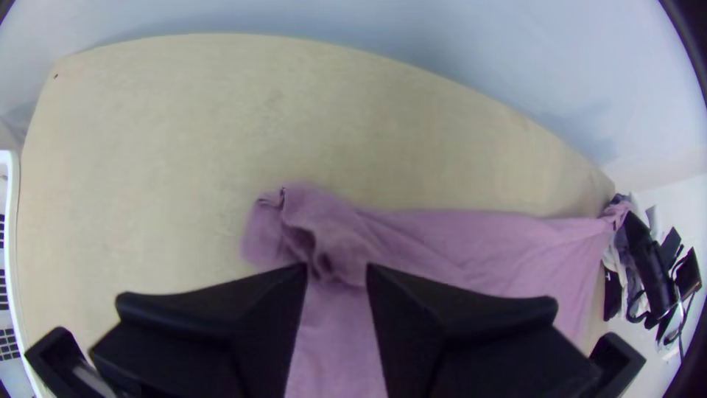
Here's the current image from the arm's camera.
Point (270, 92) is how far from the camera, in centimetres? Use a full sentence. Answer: Point (270, 92) is at a depth of 17.6 centimetres.
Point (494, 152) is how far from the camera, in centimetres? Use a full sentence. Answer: Point (494, 152) is at a depth of 22.8 centimetres.
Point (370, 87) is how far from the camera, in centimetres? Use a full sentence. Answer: Point (370, 87) is at a depth of 19.8 centimetres.
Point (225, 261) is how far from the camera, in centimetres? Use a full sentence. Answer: Point (225, 261) is at a depth of 15.4 centimetres.
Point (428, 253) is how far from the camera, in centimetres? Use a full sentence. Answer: Point (428, 253) is at a depth of 18.5 centimetres.
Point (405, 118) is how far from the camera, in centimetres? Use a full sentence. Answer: Point (405, 118) is at a depth of 20.2 centimetres.
